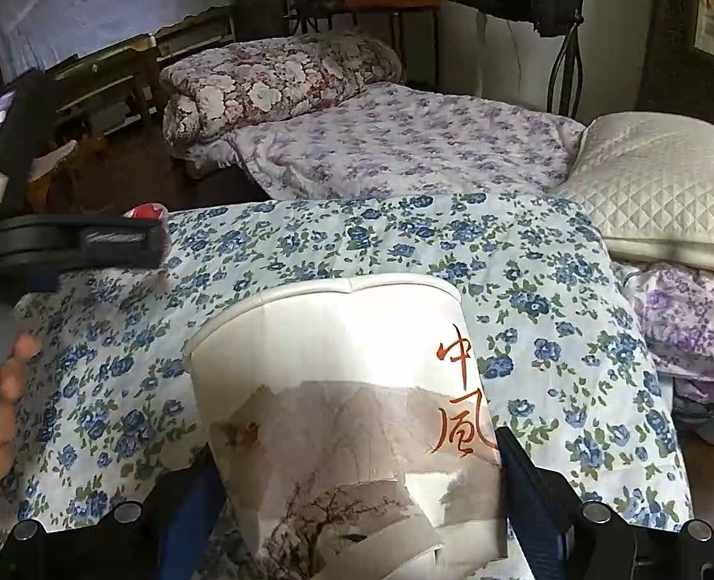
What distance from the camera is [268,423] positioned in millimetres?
76

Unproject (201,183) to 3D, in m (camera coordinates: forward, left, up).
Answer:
(1.576, 0.670, 0.472)

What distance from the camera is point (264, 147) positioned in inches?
35.29

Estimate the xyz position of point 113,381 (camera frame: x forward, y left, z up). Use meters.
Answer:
(0.192, 0.141, -0.049)

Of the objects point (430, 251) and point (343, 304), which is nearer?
point (343, 304)

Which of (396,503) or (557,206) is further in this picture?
(557,206)

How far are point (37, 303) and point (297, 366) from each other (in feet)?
1.061

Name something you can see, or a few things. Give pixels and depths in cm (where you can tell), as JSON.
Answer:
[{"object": "folded pink-and-white floral duvet", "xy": [274, 81], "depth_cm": 107.9}, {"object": "red wrapper", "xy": [147, 211]}, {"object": "cream quilted pillow", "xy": [683, 190], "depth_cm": 33.3}, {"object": "purple-flowered sheet", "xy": [414, 145], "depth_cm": 87.7}]

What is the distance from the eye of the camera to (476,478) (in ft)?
0.260

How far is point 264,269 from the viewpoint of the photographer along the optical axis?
25.1 cm

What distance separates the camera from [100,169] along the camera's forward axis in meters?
2.012

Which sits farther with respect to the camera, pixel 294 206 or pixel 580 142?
pixel 580 142

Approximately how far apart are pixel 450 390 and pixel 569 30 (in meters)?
1.215

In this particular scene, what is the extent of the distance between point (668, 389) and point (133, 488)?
0.491 meters

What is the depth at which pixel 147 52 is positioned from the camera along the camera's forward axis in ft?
4.479

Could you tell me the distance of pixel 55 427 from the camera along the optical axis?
0.170 m

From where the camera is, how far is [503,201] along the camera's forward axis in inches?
11.27

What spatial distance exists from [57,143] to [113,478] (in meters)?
1.773
